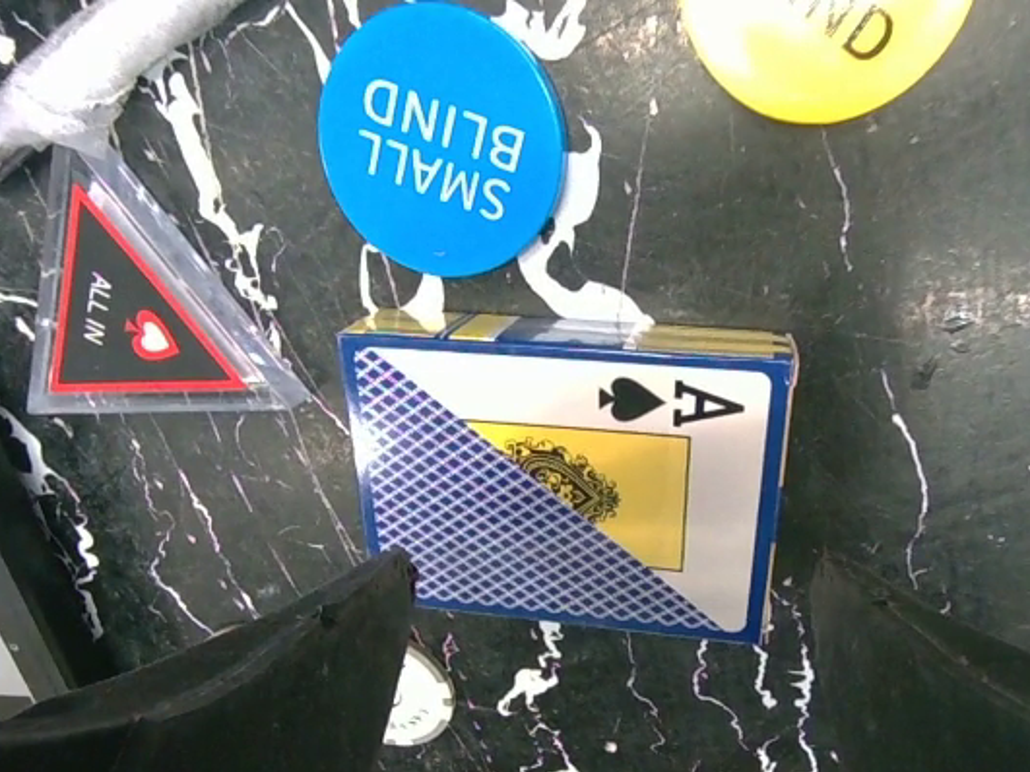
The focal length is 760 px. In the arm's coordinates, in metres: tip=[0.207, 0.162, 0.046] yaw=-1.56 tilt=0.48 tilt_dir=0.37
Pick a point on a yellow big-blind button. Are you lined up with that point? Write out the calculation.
Yellow big-blind button: pixel (798, 59)
Going straight down, the gripper lands at: (619, 542)
Offset right in the picture ≈ 0.028 m
Offset up in the picture ≈ 0.092 m
Picture right, in the arm's axes = (cos(yaw), sin(yaw)) = (cos(-1.56), sin(-1.56)) = (0.011, -1.000)
Picture up, in the arm's axes = (-sin(yaw), cos(yaw)) = (1.000, 0.011)
Move = offset right × picture right + offset up × picture up = 0.028 × (0.011, -1.000) + 0.092 × (1.000, 0.011) = (0.092, -0.027) m
New position = tip + move = (0.207, 0.162) + (0.092, -0.027) = (0.299, 0.135) m
Distance to move = √(0.092² + (-0.027)²) = 0.096 m
Lined up (within 0.02 m)? 0.096 ≥ 0.02, so no
